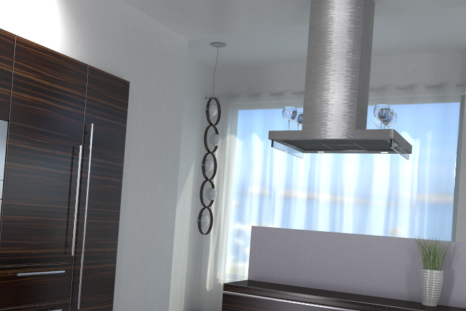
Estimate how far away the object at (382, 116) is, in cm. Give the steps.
Opposite edges: (383, 104), (383, 128)
True size ≈ 19.2 cm
Size in pixels = 128 - 104 = 24 px
Focal length ≈ 580 px
Distance from the camera = focal length × true size / size in pixels = 580 × 19.2 / 24 = 464.0 cm
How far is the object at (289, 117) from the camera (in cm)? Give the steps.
Opposite edges: (286, 106), (287, 130)
True size ≈ 20.3 cm
Size in pixels = √((287 - 286)² + (130 - 106)²) = 24 px
Distance from the camera = focal length × true size / size in pixels = 580 × 20.3 / 24 = 490.6 cm
